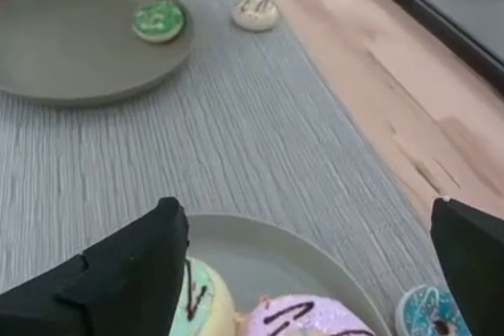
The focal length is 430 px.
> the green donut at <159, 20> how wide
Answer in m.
0.049 m.
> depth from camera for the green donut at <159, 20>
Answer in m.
0.411 m.
